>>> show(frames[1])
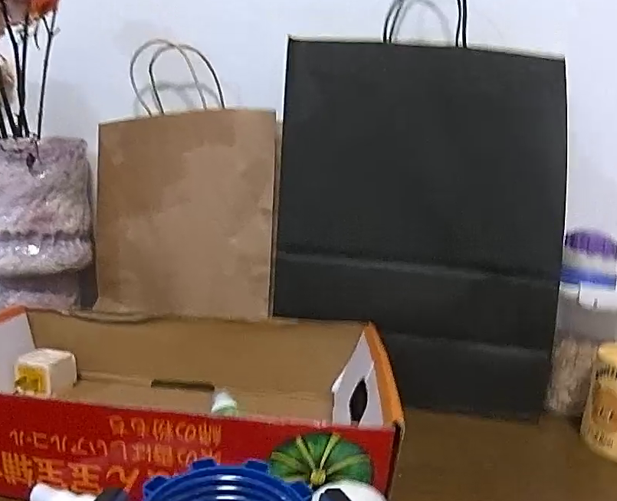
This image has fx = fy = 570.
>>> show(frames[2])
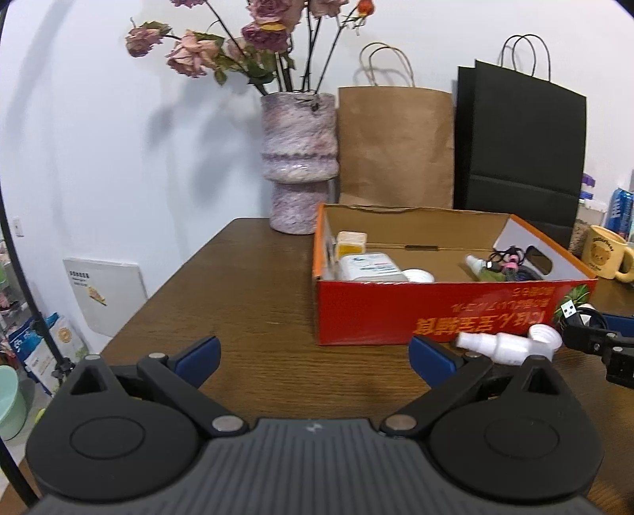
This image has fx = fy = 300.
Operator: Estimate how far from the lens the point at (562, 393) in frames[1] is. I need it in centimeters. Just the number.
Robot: 48.6
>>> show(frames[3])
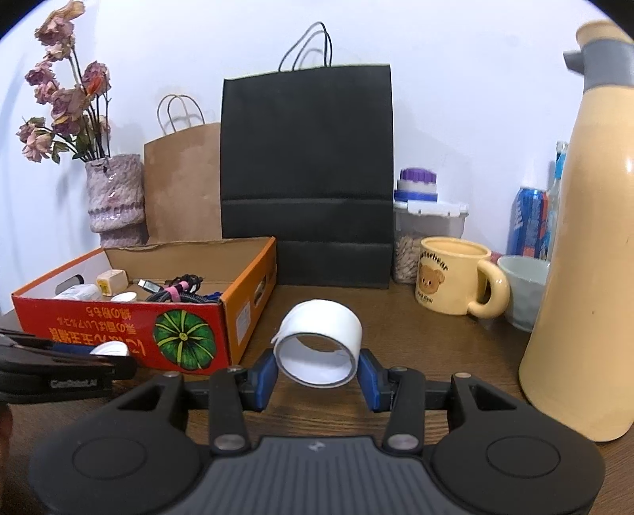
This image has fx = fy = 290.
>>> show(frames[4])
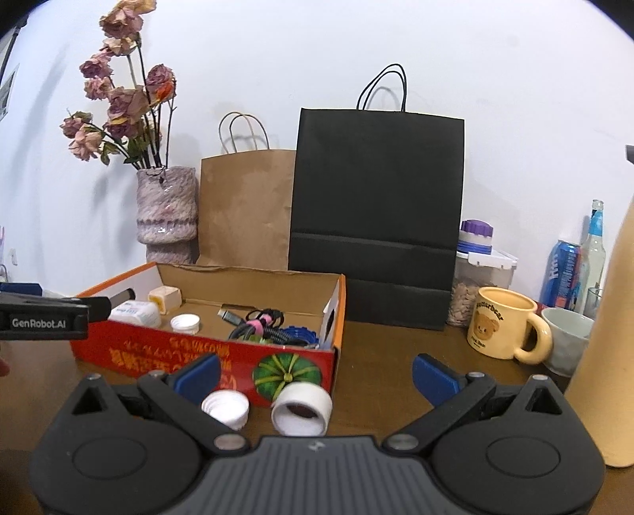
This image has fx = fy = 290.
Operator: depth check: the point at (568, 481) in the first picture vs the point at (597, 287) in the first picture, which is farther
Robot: point at (597, 287) in the first picture
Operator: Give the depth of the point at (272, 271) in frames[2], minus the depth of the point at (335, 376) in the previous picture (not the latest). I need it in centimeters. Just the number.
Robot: 25.2
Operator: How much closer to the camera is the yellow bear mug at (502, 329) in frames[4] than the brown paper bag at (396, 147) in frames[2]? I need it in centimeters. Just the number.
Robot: 12.9
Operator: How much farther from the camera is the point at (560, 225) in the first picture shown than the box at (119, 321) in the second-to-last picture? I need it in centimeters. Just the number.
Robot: 24.6
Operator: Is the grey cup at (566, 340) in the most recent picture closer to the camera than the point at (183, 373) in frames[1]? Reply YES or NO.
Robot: YES
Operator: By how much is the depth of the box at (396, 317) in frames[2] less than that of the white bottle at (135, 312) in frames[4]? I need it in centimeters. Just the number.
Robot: 7.5
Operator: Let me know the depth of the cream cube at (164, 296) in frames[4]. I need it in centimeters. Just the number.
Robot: 41.2
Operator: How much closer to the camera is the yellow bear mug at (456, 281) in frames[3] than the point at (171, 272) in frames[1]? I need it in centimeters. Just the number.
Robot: 24.5
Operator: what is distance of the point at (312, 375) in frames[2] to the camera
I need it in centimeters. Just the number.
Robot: 23.2
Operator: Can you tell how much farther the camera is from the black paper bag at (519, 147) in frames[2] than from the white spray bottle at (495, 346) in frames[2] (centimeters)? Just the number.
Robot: 15.9
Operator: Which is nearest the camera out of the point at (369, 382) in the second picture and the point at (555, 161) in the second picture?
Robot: point at (369, 382) in the second picture
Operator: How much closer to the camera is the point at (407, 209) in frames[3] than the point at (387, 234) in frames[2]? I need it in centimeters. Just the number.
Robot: 6.8
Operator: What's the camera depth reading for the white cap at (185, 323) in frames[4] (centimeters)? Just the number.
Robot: 36.7
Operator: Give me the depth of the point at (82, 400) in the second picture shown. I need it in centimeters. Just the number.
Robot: 5.3
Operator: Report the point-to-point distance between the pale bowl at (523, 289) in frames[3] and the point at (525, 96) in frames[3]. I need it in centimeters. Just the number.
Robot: 41.6
